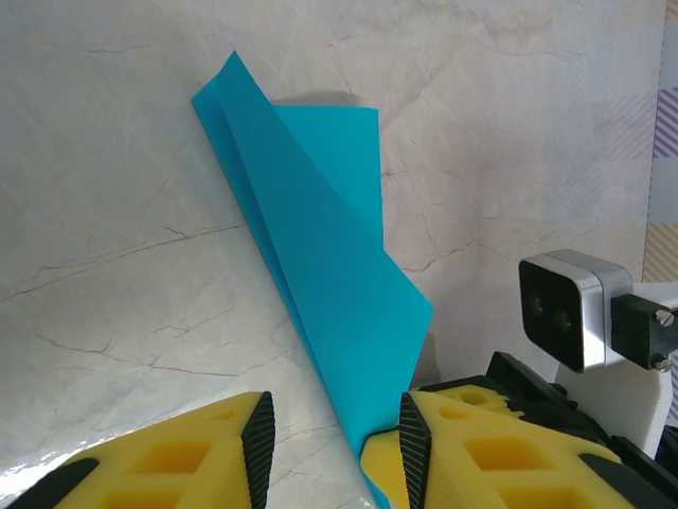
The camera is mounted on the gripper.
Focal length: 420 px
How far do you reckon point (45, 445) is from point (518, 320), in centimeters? About 27.3 centimetres apart.
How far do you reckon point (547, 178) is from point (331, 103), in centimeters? About 21.0 centimetres apart.
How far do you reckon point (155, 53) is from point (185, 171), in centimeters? About 3.3 centimetres apart.
